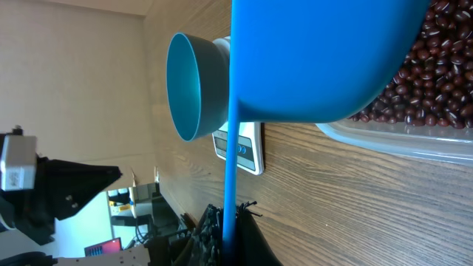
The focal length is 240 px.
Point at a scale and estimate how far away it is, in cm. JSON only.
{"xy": [250, 163], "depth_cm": 38.9}
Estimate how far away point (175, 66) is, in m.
0.43
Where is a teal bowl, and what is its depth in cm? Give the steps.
Location: (197, 63)
Opposite edges: (197, 38), (197, 137)
Apparent size = 137 - 38 = 99 px
True size: about 13.7 cm
Depth = focal length * true size / apparent size = 240 * 13.7 / 99 = 33.2 cm
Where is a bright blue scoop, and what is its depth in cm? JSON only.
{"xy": [319, 52], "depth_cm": 6.5}
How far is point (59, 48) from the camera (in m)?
0.84
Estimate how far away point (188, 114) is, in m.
0.45
